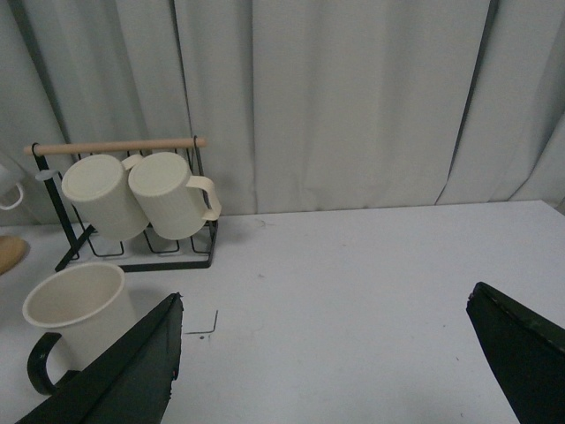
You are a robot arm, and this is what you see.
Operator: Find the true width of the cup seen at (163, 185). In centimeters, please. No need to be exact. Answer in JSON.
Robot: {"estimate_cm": 8}
